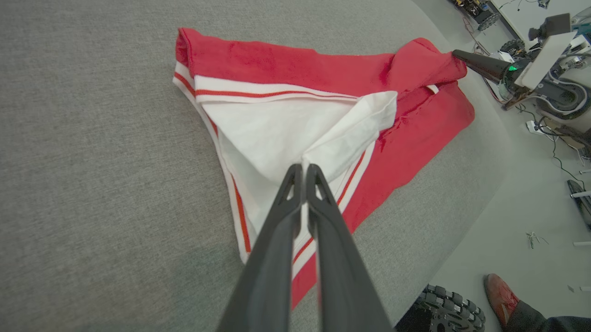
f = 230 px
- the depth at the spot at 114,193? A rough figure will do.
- I'd say 14 centimetres.
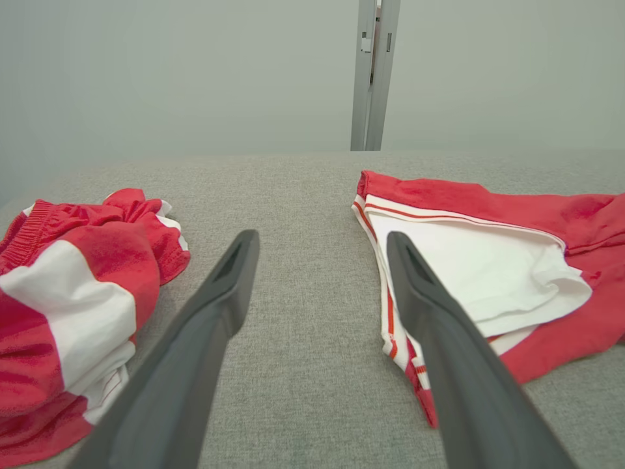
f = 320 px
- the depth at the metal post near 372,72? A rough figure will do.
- I'd say 69 centimetres.
